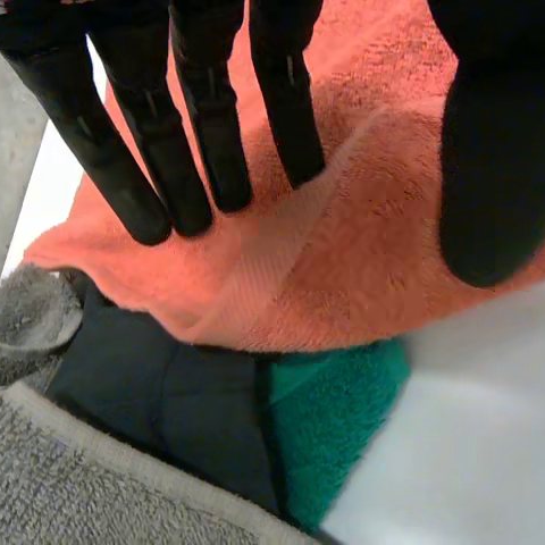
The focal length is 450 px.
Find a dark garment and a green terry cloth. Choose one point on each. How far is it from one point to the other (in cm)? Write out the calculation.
Dark garment: pixel (177, 400), depth ≈ 15.4 cm
Green terry cloth: pixel (330, 397), depth ≈ 14.6 cm
Gap in the image plane ≈ 5.2 cm
Depth gap = 15.4 - 14.6 = 0.8 cm
Distance = sqrt(gap in the image plane^2 + depth gap^2) = sqrt(5.2^2 + 0.8^2) = 5.3 cm
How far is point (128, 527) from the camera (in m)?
0.133
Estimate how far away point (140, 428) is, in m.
0.151
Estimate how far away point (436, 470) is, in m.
0.130
